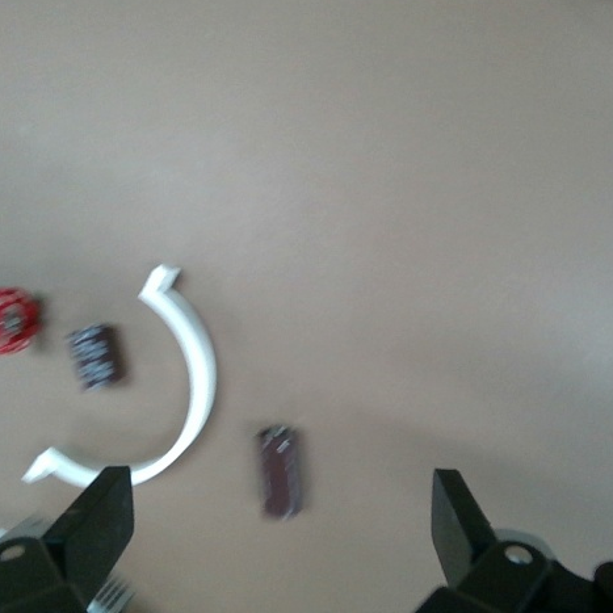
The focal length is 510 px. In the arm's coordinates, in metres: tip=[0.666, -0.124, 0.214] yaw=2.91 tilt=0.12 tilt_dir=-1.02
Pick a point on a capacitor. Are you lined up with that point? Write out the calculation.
Capacitor: pixel (280, 471)
Spot straight below the gripper: (325, 383)
Gap right in the image ≈ -0.034 m
Gap up in the image ≈ -0.061 m
Image right, in the arm's axes = (cos(yaw), sin(yaw)) = (cos(2.91), sin(2.91)) = (-0.973, 0.230)
Image up, in the arm's axes = (-sin(yaw), cos(yaw)) = (-0.230, -0.973)
Move = gap right × image right + gap up × image up = -0.034 × (-0.973, 0.230) + (-0.061) × (-0.230, -0.973) = (0.047, 0.052) m
Target = tip + move = (0.666, -0.124) + (0.047, 0.052) = (0.713, -0.072) m
Length of the move = √(0.047² + 0.052²) = 0.070 m
Lined up (within 0.02 m)? 0.070 ≥ 0.02, so no
